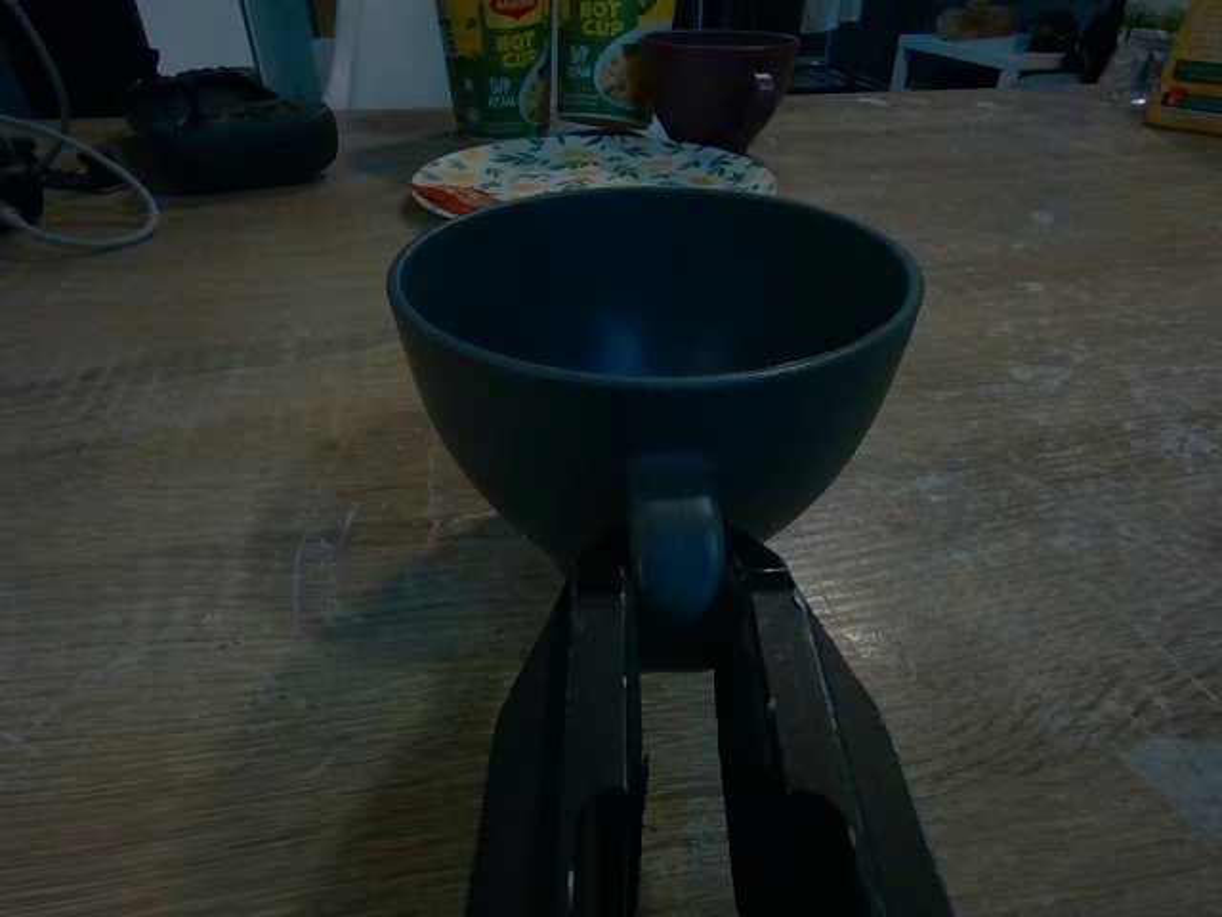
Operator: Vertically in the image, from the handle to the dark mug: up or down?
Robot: up
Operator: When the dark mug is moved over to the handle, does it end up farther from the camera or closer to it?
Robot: closer
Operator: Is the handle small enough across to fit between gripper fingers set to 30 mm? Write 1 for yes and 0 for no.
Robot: 1
